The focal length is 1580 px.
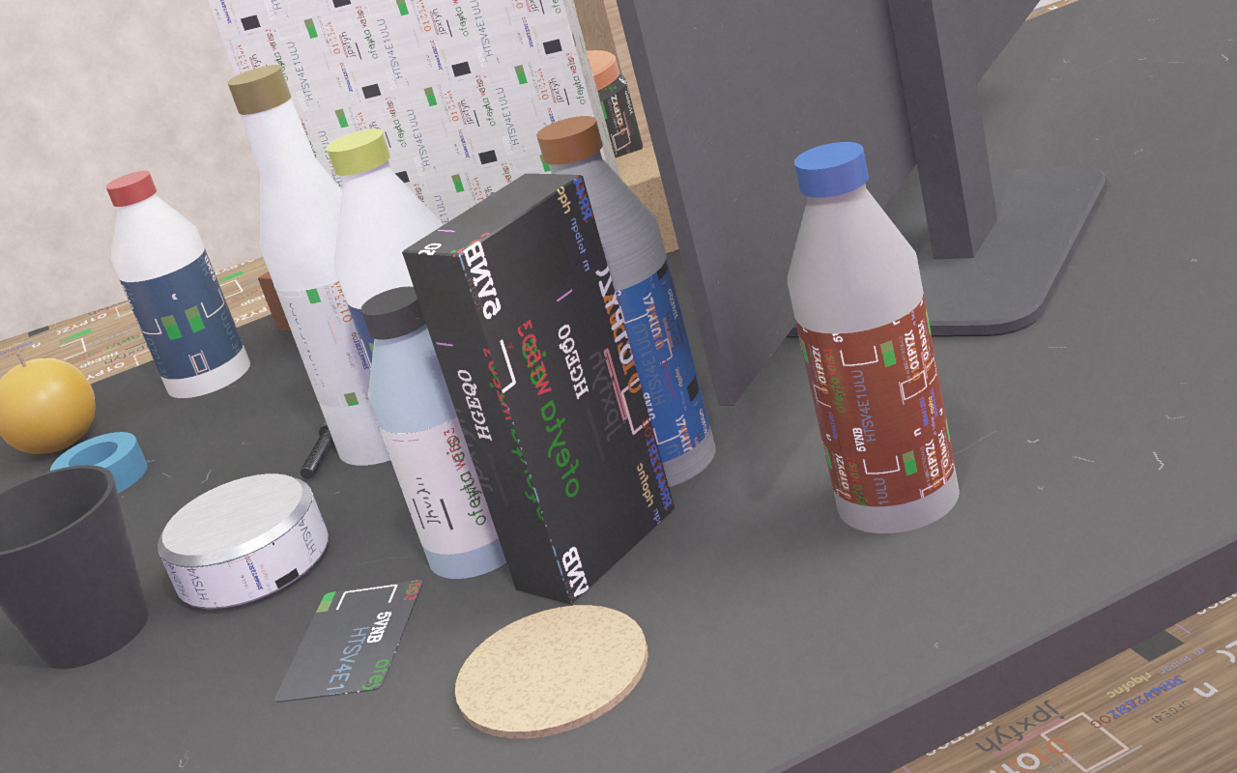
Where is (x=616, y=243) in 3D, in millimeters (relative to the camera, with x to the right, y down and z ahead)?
(-1, -69, 762)

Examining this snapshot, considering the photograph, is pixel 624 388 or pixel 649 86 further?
pixel 624 388

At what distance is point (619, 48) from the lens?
2259mm

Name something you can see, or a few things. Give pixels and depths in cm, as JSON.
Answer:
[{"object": "box", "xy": [542, 382], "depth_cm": 71.3}, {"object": "cup", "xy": [70, 569], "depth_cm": 77.8}]

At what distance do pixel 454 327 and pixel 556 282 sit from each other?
0.173ft

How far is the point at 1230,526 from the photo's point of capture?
2.207 feet

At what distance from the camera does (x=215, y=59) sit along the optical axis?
3.133 m

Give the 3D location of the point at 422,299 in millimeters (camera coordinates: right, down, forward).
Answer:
(-86, -39, 696)

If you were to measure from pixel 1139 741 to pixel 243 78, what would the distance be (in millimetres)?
1021

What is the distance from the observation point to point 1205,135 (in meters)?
1.050

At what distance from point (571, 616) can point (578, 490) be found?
59 mm

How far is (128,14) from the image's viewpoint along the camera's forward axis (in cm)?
306.3

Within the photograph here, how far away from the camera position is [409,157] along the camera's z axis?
0.938 metres

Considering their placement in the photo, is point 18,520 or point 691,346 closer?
point 18,520

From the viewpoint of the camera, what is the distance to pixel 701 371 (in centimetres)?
92.8

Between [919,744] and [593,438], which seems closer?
[919,744]

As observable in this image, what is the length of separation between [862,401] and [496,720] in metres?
0.212

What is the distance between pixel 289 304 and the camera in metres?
0.890
